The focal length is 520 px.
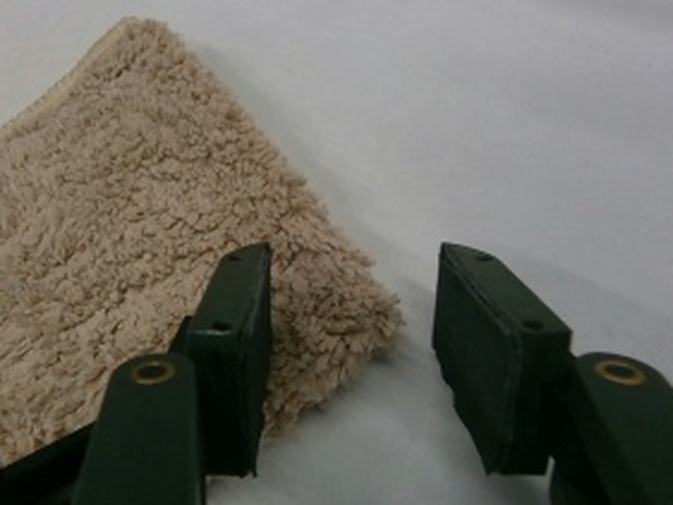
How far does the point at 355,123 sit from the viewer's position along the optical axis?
149 mm

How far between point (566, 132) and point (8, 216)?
0.14 meters

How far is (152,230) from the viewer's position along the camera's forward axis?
0.11 metres

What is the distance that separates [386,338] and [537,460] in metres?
0.03

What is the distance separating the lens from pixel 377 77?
0.15 meters

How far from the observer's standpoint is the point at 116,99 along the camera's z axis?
0.14 m

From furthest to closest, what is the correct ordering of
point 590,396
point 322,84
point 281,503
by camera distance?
point 322,84 → point 281,503 → point 590,396

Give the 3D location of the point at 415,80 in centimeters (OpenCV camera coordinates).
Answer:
(2.3, -5.0, 15.2)

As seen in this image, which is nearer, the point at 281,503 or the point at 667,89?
the point at 281,503

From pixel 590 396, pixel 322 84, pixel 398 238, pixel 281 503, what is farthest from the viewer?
pixel 322 84

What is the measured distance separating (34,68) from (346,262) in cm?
16.4

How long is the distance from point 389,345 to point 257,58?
4.47 inches

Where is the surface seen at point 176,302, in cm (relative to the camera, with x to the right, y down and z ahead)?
(-3.1, 1.0, 9.9)

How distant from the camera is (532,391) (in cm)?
7.0

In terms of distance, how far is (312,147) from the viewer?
0.483 feet

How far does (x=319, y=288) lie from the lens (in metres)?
0.10

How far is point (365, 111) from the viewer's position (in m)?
0.15

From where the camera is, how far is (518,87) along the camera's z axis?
0.473 feet

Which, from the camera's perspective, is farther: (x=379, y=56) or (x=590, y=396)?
(x=379, y=56)

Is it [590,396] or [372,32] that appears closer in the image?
[590,396]

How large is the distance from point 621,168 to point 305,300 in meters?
0.09

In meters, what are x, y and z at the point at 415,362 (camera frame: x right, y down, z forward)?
(0.016, 0.022, 0.105)

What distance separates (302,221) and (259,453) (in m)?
0.05
